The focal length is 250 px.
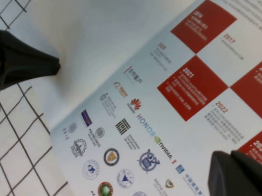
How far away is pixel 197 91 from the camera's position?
242 millimetres

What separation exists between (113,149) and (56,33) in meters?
0.206

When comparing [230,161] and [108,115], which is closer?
[230,161]

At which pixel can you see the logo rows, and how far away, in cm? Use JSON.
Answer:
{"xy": [122, 134], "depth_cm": 26.2}

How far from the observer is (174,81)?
0.255 m

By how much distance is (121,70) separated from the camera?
0.295 metres

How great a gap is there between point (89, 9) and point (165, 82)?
17.3cm

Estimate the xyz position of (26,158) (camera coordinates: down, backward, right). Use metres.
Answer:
(0.070, -0.313, -0.129)

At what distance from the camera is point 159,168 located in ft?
0.768

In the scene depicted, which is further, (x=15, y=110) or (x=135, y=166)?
(x=15, y=110)

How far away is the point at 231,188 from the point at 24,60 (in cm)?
26.6

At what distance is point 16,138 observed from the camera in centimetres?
33.2

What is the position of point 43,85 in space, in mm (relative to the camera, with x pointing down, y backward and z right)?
(-24, -342, -118)

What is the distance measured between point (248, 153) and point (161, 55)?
0.431 feet

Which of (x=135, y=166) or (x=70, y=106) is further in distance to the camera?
(x=70, y=106)

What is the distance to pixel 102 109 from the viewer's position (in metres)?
0.286

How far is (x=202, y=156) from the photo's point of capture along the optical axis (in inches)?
8.74

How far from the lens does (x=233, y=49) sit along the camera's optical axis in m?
0.242
